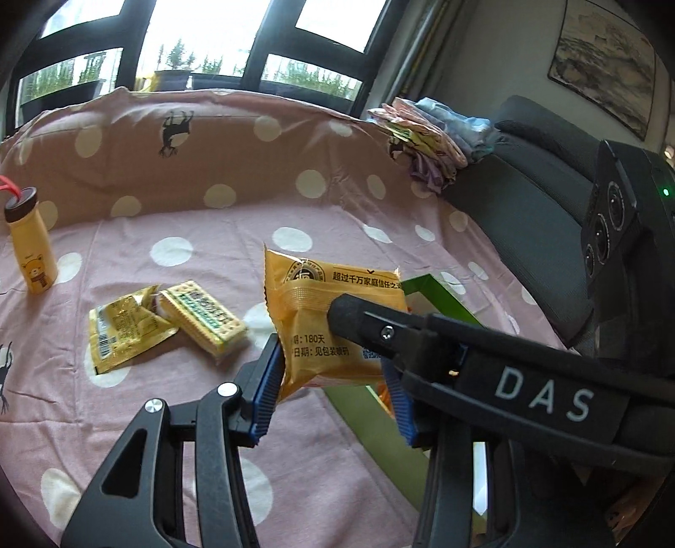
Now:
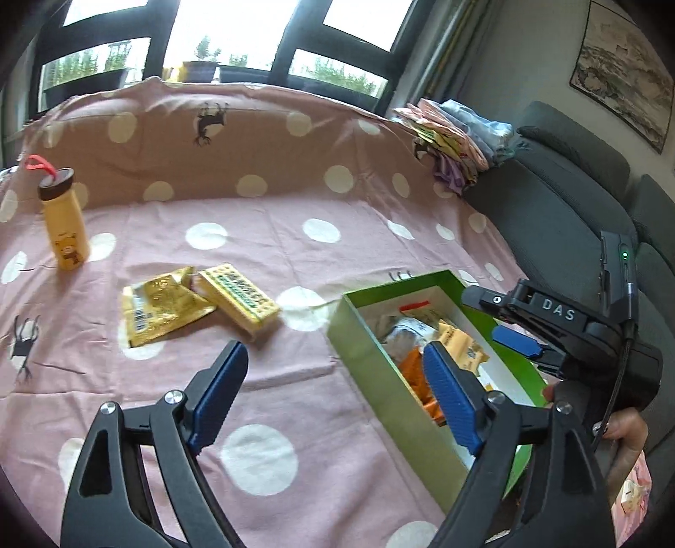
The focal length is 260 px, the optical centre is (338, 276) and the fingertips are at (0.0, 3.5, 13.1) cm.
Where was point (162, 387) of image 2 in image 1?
[128, 415]
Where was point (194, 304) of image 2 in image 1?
[156, 326]
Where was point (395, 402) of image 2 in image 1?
[373, 422]
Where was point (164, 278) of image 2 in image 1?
[126, 299]
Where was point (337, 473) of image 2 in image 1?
[318, 502]
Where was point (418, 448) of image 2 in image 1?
[401, 468]
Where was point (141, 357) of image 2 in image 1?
[107, 384]
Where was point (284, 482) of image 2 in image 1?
[260, 514]
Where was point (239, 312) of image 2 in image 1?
[202, 334]
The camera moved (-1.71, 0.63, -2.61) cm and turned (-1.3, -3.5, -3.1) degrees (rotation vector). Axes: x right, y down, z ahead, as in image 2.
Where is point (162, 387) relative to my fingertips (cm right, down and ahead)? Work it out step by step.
Same point in image 1: (128, 415)
Lens distortion: too large to triangulate
Estimated depth: about 19.4 cm
Right of the camera: about -17.3 cm
Down from the camera: about 10.9 cm
Offset = (right, down, depth) - fingertips = (-17.3, 10.9, 19.4) - (0.0, 3.5, 13.1) = (-17.3, 7.4, 6.3) cm
If I closed now, would that point be between the fingertips? no
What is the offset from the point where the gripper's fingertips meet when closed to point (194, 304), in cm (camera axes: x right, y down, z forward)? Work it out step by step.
Same point in image 1: (156, 326)
Lens distortion: too large to triangulate
Estimated depth: about 25.6 cm
Right of the camera: about -16.1 cm
Down from the camera: about 3.1 cm
Offset = (right, down, depth) - fingertips = (-16.1, 3.1, 25.6) - (0.0, 3.5, 13.1) = (-16.1, -0.4, 12.5) cm
If I closed now, would that point be between the fingertips? no
